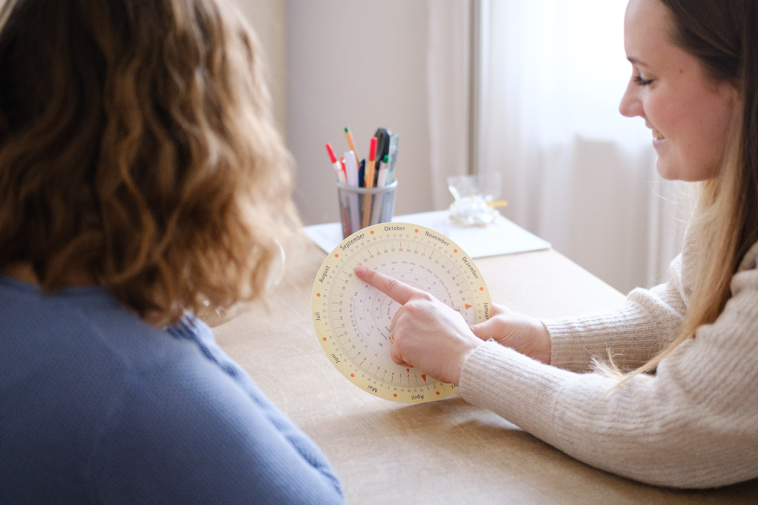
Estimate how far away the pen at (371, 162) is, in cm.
135.6
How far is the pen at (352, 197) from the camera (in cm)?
136.1
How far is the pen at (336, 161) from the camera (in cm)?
137.2
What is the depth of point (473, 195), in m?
1.66
